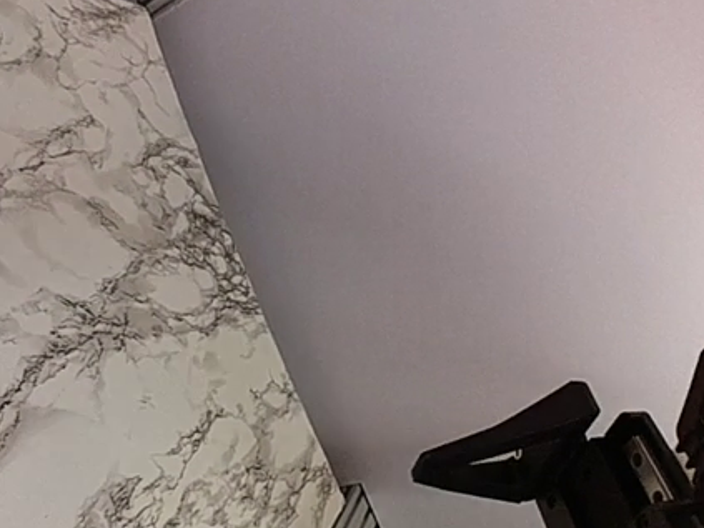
- Can you measure the surface at (611,477) to the surface at (20,330)?
- roughly 14.7 inches
- Can you measure the surface at (616,75) to the surface at (4,305)?
- roughly 25.0 inches
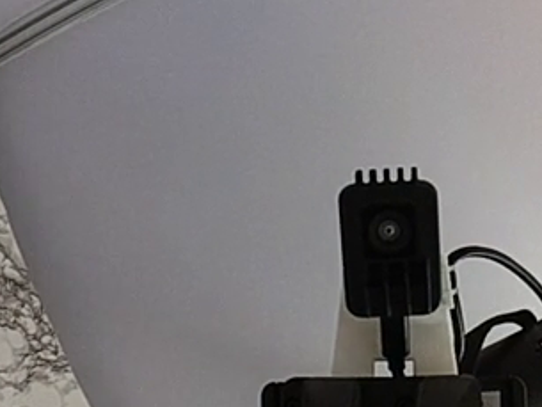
- Can you measure the surface at (102,105) to the surface at (450,0)?
- roughly 19.1 inches
- Can you measure the surface at (64,112) to the surface at (363,29)?
- roughly 16.5 inches
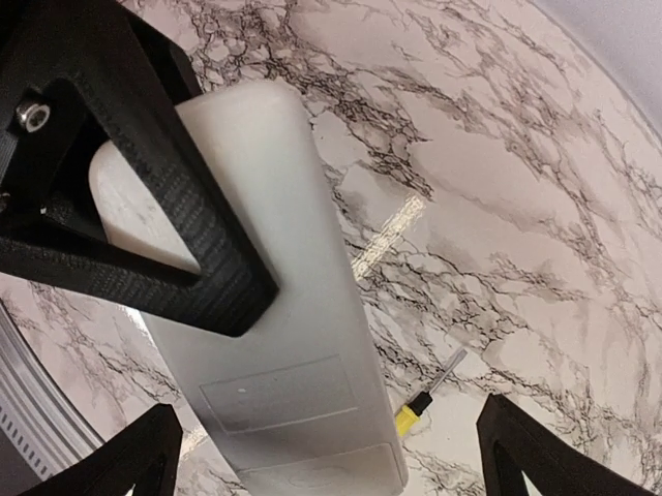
- Can you measure the surface at (511,289) to the surface at (327,467)?
- roughly 10.3 inches
- Can you measure the surface at (188,251) to the surface at (457,26)?
- roughly 15.5 inches
